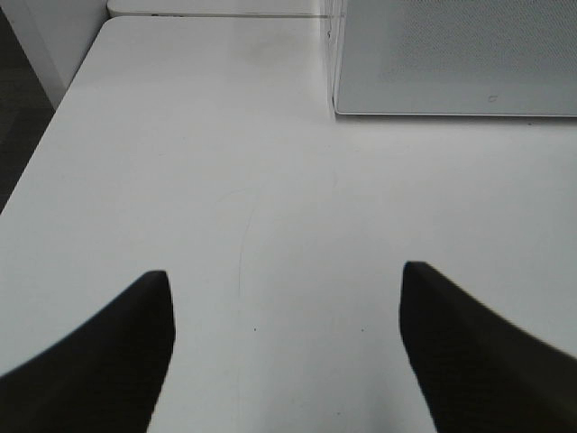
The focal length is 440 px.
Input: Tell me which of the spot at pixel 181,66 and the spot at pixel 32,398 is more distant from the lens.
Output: The spot at pixel 181,66
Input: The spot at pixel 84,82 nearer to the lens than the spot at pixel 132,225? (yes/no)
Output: No
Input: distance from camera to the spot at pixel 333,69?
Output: 51.2 centimeters
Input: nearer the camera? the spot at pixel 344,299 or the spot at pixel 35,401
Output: The spot at pixel 35,401
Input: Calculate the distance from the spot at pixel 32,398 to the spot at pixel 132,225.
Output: 39.4 centimeters
